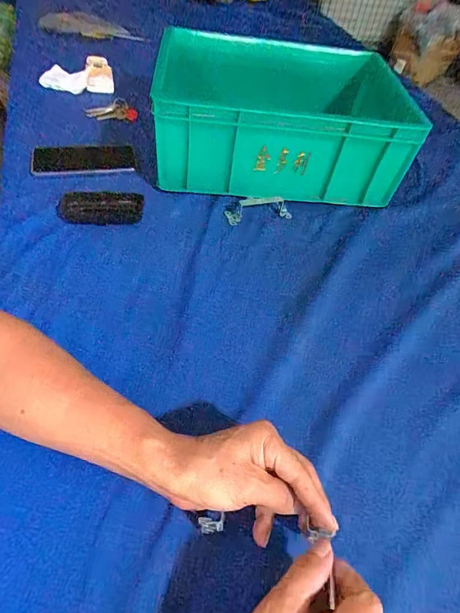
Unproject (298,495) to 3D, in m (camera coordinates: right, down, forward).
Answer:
(0.054, 0.148, 0.293)

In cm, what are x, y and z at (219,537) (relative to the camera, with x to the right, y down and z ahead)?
(-0.9, 20.6, 33.4)

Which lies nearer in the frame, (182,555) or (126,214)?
(182,555)

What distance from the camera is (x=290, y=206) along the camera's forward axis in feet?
2.032

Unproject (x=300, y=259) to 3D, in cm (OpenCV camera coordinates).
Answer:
(11.4, -7.7, 60.8)

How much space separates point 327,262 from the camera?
62.4cm

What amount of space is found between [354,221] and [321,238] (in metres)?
0.071

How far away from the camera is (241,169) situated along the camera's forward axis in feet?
1.985

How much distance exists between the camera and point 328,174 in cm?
59.7

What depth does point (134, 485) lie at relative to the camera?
1.167ft

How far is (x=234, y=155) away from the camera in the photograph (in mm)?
585

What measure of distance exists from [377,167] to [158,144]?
1.150ft

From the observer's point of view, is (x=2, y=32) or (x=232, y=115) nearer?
(x=232, y=115)

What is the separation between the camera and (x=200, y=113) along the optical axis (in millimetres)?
508

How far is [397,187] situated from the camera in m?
0.614

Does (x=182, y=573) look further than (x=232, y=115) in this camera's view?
No

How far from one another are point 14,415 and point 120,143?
63.6cm

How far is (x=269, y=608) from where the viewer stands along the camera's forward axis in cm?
24.2

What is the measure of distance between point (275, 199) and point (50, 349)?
40.1 cm

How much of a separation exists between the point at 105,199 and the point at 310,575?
0.527 m

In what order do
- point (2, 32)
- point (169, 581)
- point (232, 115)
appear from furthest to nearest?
1. point (2, 32)
2. point (232, 115)
3. point (169, 581)

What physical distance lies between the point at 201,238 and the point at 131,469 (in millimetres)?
377

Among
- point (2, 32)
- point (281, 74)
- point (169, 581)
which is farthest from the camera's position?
point (2, 32)
